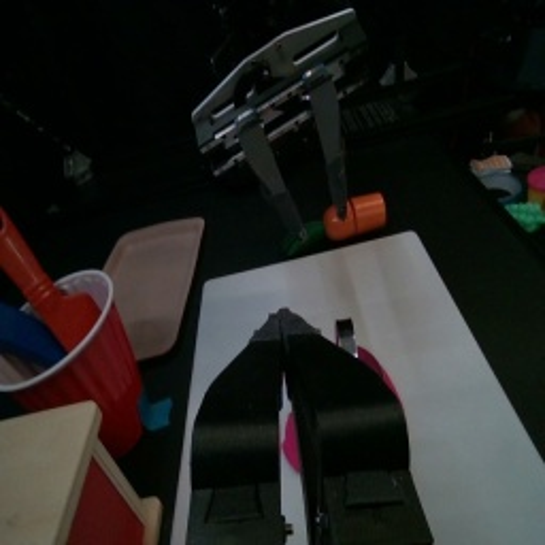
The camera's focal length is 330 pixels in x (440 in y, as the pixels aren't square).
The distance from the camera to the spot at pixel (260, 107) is 0.256 metres.
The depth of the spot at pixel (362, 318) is 0.339 metres.
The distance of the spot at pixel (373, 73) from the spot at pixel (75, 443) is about 0.721 metres.
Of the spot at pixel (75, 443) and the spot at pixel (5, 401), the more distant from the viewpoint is the spot at pixel (5, 401).
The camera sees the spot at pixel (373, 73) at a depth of 0.698 metres.
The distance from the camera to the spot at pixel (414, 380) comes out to 0.283 metres.
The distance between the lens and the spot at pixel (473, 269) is 0.354 metres.
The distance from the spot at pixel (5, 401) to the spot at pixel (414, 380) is 0.433 metres.
